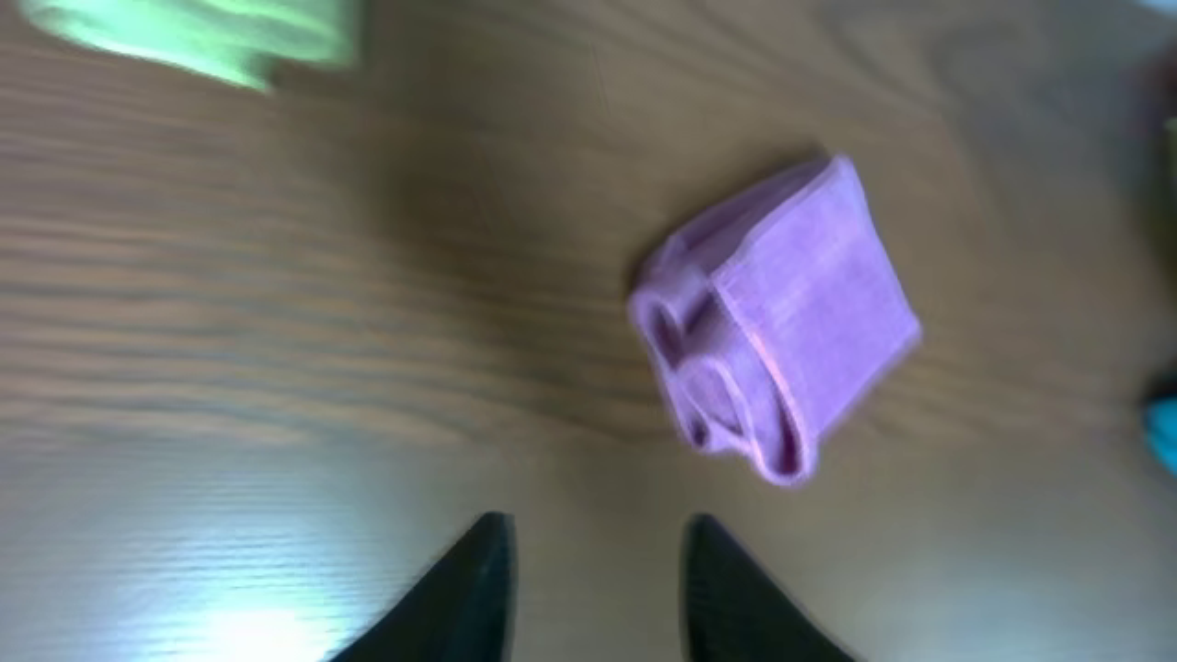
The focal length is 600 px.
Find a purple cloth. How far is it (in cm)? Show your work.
Position in the image: (775, 319)
Opposite edges: (725, 202), (823, 437)
Apparent span = √((823 - 725)² + (437 - 202)²) = 255 px
Physical span ≈ 12.9 cm
Depth = focal length · physical span / apparent span = 600 · 12.9 / 255 = 30.4 cm
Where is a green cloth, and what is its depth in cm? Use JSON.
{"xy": [217, 37], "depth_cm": 21.5}
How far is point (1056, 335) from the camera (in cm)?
42.3
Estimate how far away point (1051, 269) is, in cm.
42.4
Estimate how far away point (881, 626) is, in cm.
35.1
